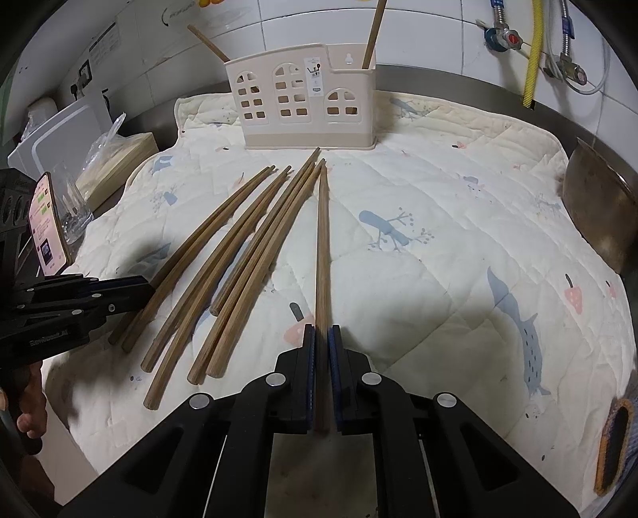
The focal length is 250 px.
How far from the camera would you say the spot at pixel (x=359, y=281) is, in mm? About 149 mm.
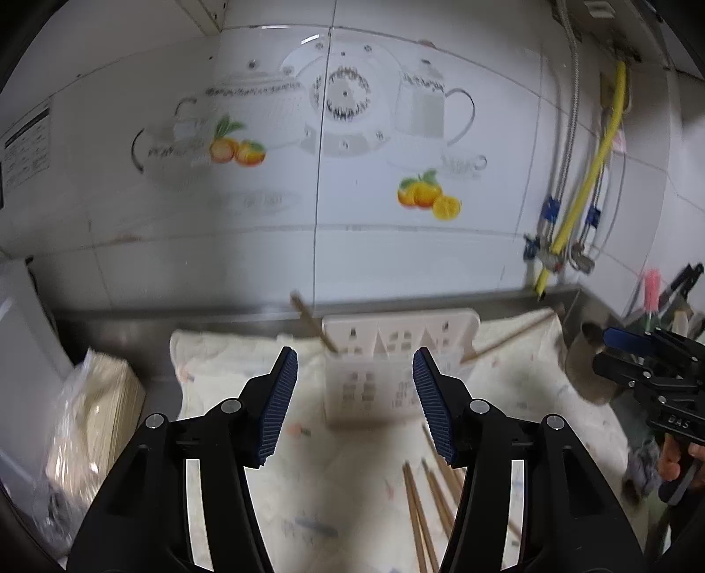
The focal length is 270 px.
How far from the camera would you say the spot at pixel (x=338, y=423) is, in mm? About 318 mm.
